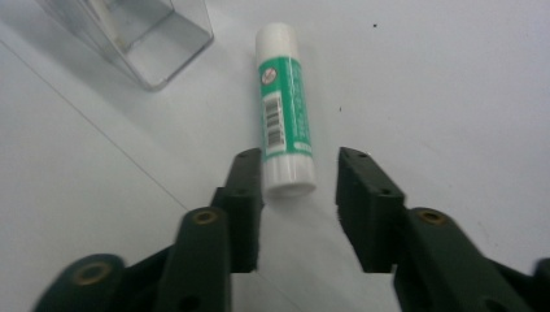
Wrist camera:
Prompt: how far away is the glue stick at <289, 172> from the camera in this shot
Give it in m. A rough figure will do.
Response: roughly 0.14 m

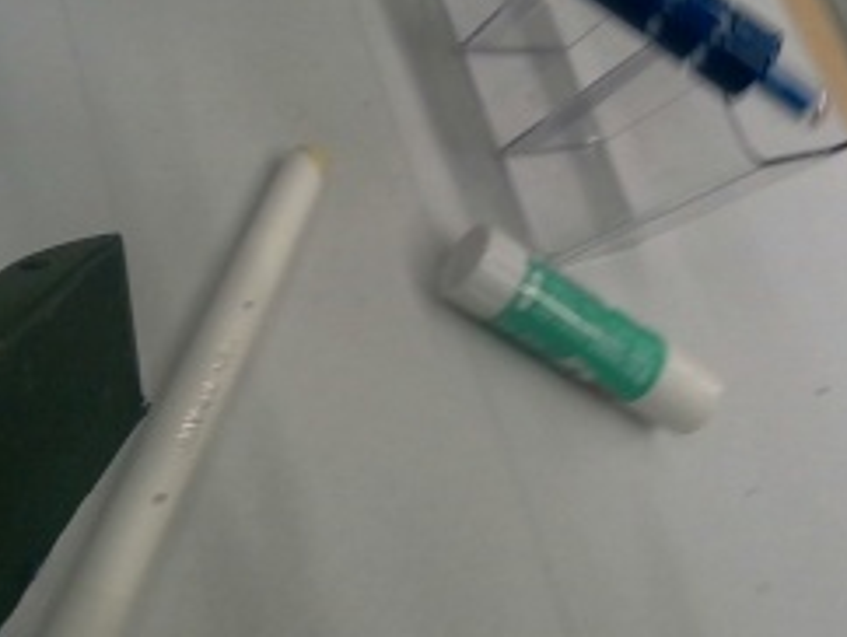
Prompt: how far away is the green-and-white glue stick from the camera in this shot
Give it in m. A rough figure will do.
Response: roughly 0.22 m

